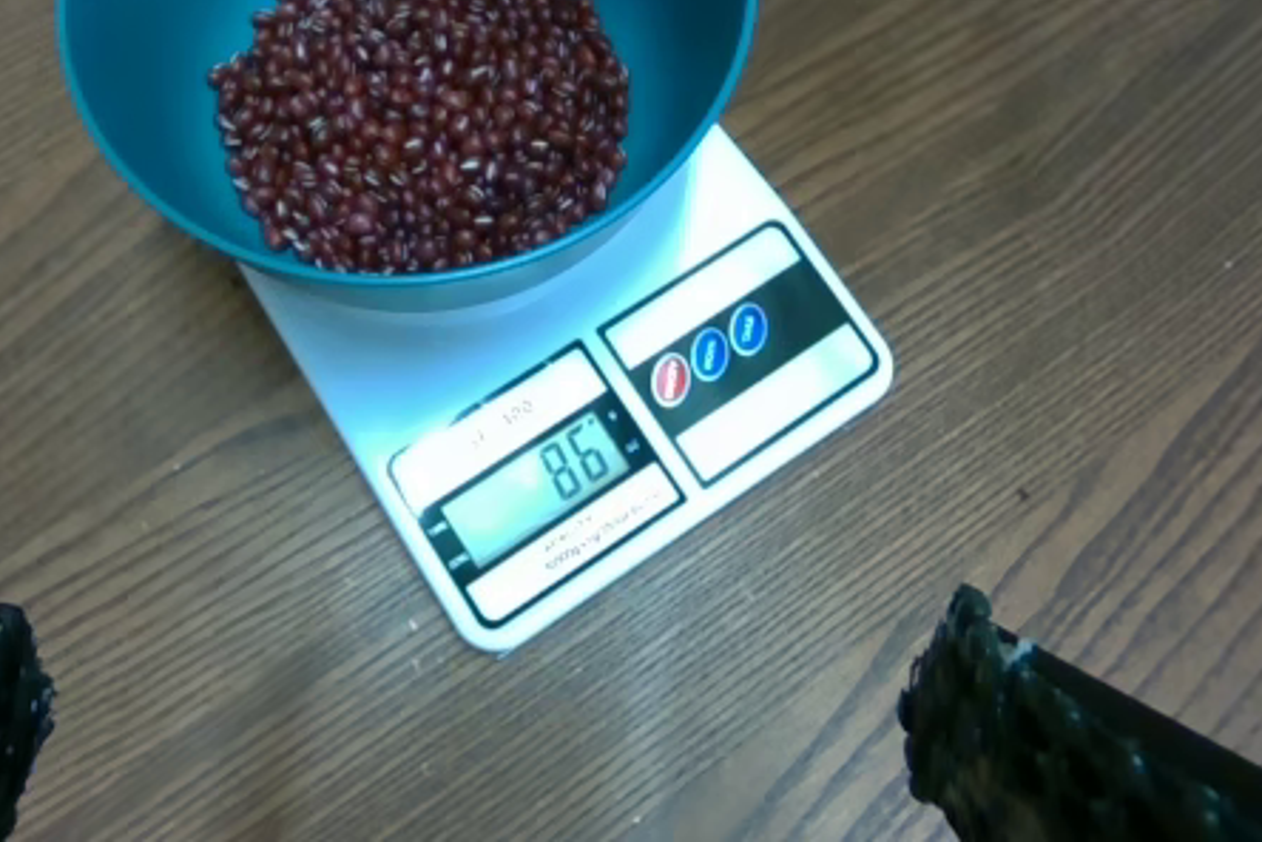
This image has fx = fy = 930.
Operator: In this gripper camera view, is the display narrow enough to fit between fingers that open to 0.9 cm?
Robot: no
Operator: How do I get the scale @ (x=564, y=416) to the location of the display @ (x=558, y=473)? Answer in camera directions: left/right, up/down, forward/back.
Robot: left 0.2 cm, down 1.6 cm and back 0.4 cm
